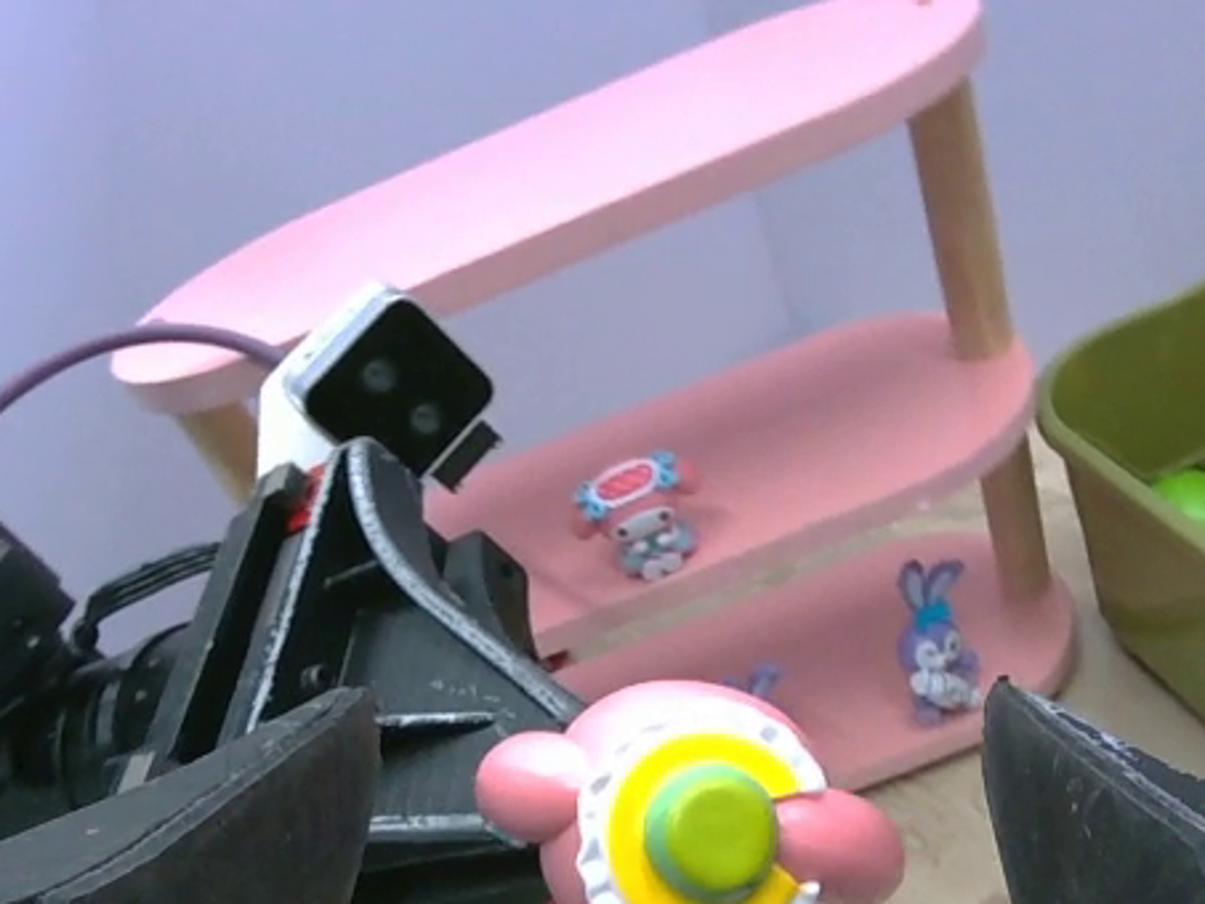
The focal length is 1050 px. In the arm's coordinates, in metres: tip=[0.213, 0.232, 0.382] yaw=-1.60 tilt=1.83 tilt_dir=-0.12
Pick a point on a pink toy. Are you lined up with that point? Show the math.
Pink toy: at (841, 844)
Going straight down, the gripper lands: below the picture
Gap right in the picture ≈ 0.019 m
Gap up in the picture ≈ -0.022 m (as if seen from straight overhead; perspective puts the point's pixel above the landing spot)
Picture right, in the arm's axes = (cos(yaw), sin(yaw)) = (cos(-1.60), sin(-1.60)) = (-0.029, -1.000)
Picture up, in the arm's axes = (-sin(yaw), cos(yaw)) = (1.000, -0.029)
Move = gap right × picture right + gap up × picture up = 0.019 × (-0.029, -1.000) + (-0.022) × (1.000, -0.029) = (-0.023, -0.018) m
Goal = tip + move = (0.213, 0.232) + (-0.023, -0.018) = (0.190, 0.214) m
Length of the move = √((-0.023)² + (-0.018)²) = 0.029 m
Lined up (within 0.02 m)? 0.029 ≥ 0.02, so no
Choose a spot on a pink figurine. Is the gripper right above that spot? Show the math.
Pink figurine: at (629, 503)
Going straight down, the gripper lands: below the picture
Gap right in the picture ≈ -0.063 m
Gap up in the picture ≈ 0.274 m
Picture right, in the arm's axes = (cos(yaw), sin(yaw)) = (cos(-1.60), sin(-1.60)) = (-0.029, -1.000)
Picture up, in the arm's axes = (-sin(yaw), cos(yaw)) = (1.000, -0.029)
Move = gap right × picture right + gap up × picture up = -0.063 × (-0.029, -1.000) + 0.274 × (1.000, -0.029) = (0.276, 0.055) m
Goal = tip + move = (0.213, 0.232) + (0.276, 0.055) = (0.489, 0.287) m
Length of the move = √(0.276² + 0.055²) = 0.281 m
Lined up (within 0.02 m)? 0.281 ≥ 0.02, so no
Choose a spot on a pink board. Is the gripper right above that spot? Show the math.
Pink board: at (807, 83)
Going straight down, the gripper lands: below the picture
Gap right in the picture ≈ 0.057 m
Gap up in the picture ≈ 0.326 m
Picture right, in the arm's axes = (cos(yaw), sin(yaw)) = (cos(-1.60), sin(-1.60)) = (-0.029, -1.000)
Picture up, in the arm's axes = (-sin(yaw), cos(yaw)) = (1.000, -0.029)
Move = gap right × picture right + gap up × picture up = 0.057 × (-0.029, -1.000) + 0.326 × (1.000, -0.029) = (0.324, -0.066) m
Goal = tip + move = (0.213, 0.232) + (0.324, -0.066) = (0.537, 0.166) m
Length of the move = √(0.324² + (-0.066)²) = 0.331 m
Lined up (within 0.02 m)? 0.331 ≥ 0.02, so no
